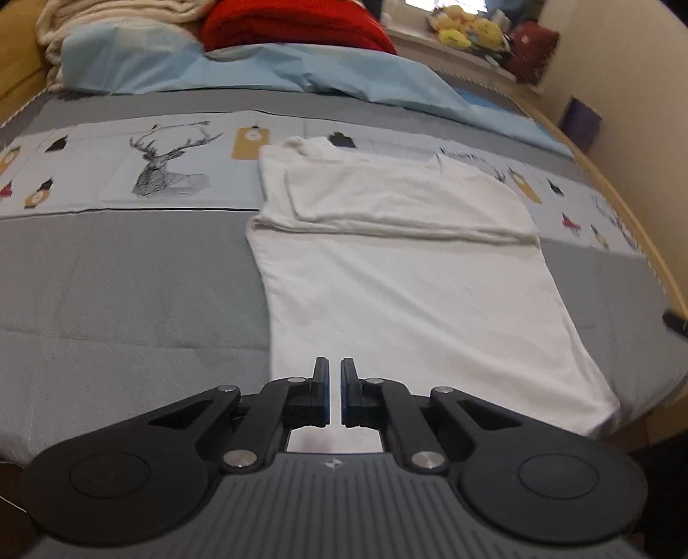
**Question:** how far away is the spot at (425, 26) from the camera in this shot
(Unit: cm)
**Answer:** ~143.1cm

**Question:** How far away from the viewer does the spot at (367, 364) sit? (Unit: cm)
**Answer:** ~30.7cm

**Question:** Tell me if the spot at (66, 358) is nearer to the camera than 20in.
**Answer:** yes

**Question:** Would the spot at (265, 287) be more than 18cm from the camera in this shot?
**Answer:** yes

